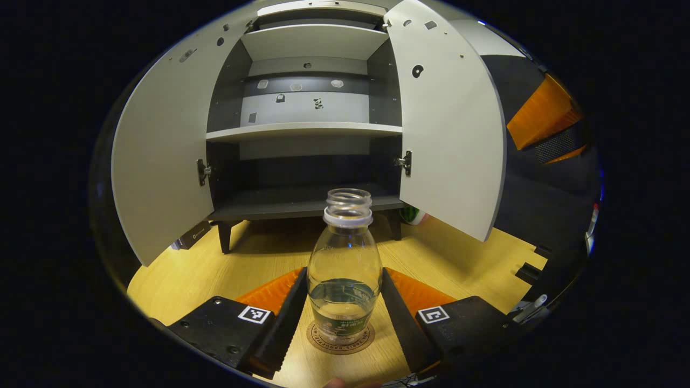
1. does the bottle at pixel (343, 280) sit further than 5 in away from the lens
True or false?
false
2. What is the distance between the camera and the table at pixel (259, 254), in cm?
Somewhere near 39.0 cm.
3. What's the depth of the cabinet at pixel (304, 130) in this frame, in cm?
34.7 cm.
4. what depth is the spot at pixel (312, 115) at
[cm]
Maybe 58.6 cm.
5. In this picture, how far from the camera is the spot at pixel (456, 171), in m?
It's about 0.242 m away.
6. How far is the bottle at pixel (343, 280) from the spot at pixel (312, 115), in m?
They're about 0.652 m apart.
